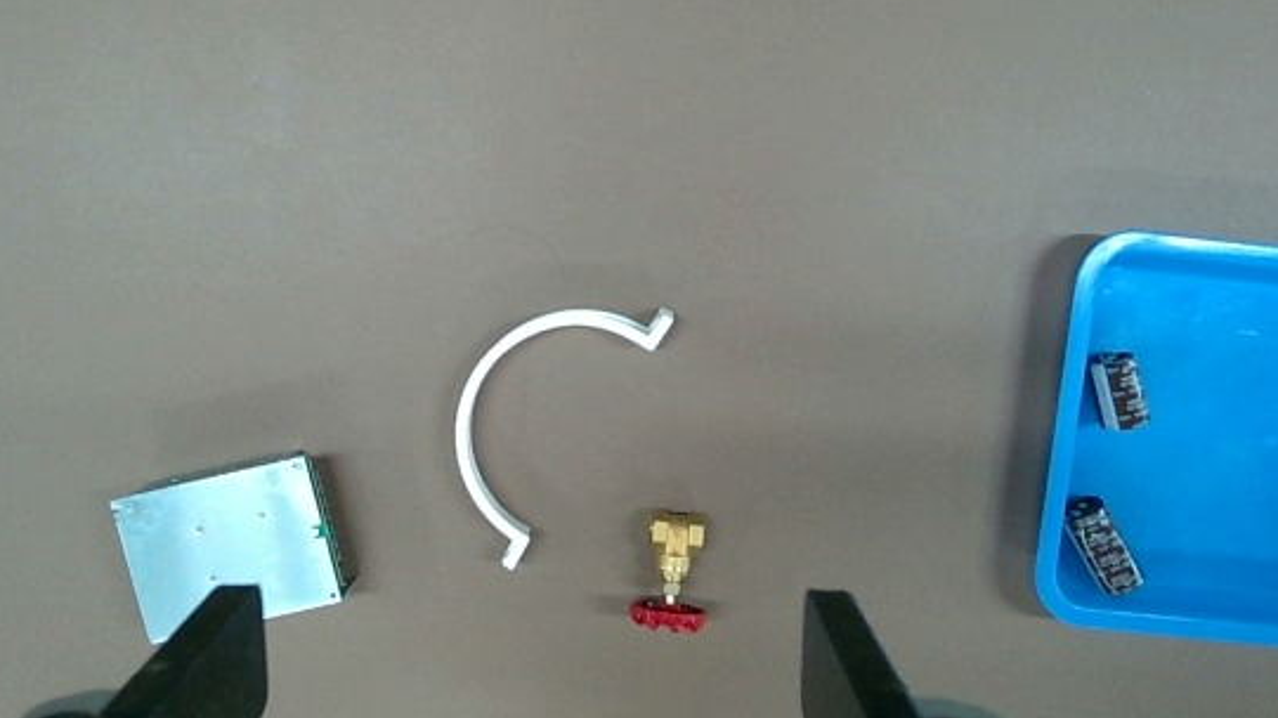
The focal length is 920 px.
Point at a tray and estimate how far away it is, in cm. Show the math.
Location: (1222, 494)
Opposite edges: (1184, 634), (1223, 241)
Span in the image = √((1223 - 1184)² + (634 - 241)²) = 395 px
Actual span ≈ 26.0 cm
Distance from the camera = focal length · actual span / span in the image = 920 · 26.0 / 395 = 60.6 cm
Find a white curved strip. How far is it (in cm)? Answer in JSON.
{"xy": [596, 320], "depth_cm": 59.5}
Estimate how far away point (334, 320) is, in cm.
61.4
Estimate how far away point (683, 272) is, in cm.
61.3
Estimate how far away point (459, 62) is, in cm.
60.3
